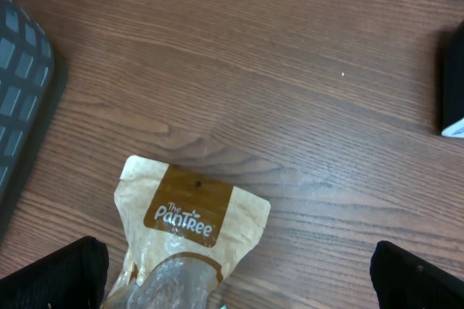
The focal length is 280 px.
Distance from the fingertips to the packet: 16.3 centimetres.
